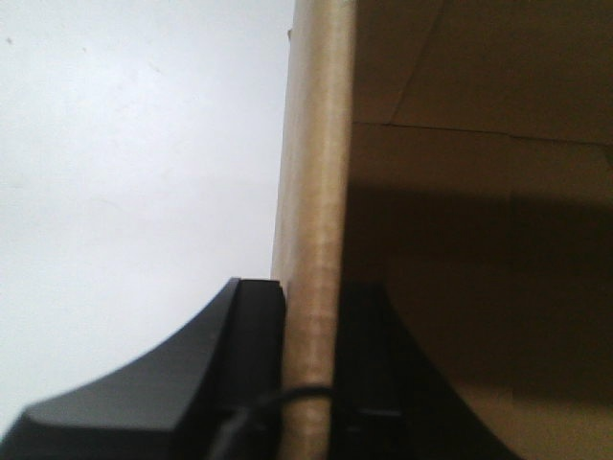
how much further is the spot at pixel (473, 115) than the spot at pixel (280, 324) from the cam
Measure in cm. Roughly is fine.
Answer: 25
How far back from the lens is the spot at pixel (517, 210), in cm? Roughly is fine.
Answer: 36
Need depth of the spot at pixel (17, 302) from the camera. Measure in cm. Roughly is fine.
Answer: 37
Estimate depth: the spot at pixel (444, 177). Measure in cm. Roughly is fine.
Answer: 36
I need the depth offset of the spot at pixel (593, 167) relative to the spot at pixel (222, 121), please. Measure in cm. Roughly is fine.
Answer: -6
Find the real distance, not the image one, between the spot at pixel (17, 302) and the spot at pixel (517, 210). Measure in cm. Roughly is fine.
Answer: 39
